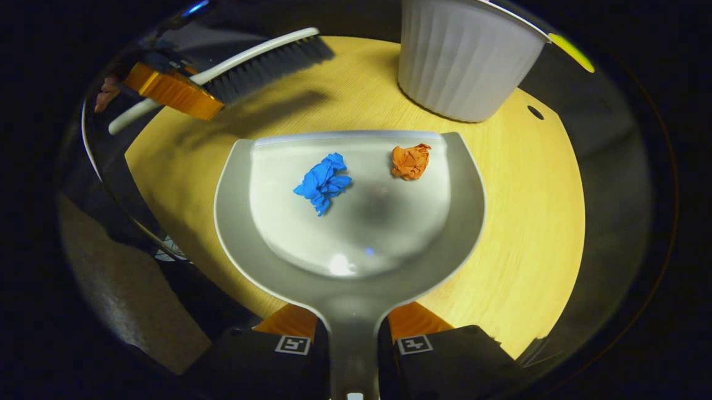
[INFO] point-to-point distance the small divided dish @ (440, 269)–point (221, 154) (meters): No small divided dish in view.
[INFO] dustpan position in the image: (351, 265)
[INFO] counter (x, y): (513, 221)
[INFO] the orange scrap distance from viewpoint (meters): 0.164
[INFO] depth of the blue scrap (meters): 0.155
